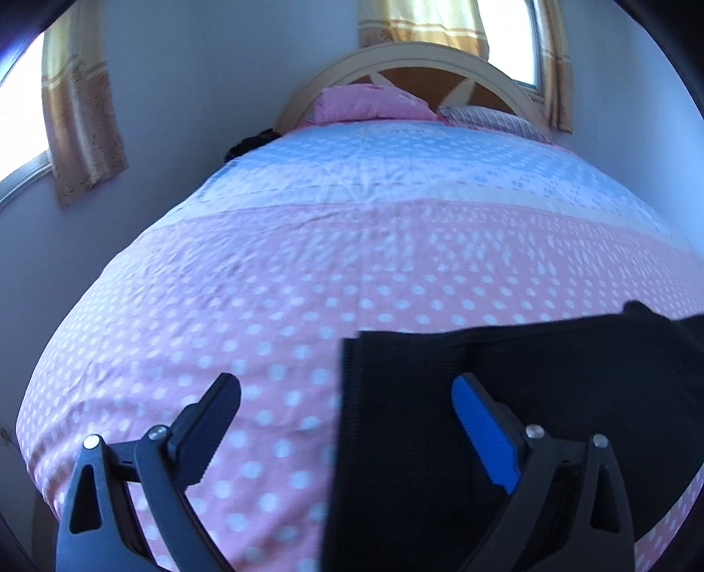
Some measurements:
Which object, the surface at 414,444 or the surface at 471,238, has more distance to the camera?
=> the surface at 471,238
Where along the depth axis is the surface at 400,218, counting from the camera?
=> The camera is 27.7 cm from the surface at 400,218.
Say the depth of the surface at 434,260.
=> About 21.7 cm from the camera.
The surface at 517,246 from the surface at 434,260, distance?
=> About 10.1 cm, straight-line.
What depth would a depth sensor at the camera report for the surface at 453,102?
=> 124.7 cm, roughly.
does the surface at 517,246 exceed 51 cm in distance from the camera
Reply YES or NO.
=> NO
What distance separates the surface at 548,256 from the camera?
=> Around 21.2 cm.
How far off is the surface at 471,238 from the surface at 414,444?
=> Straight line: 20.8 cm.
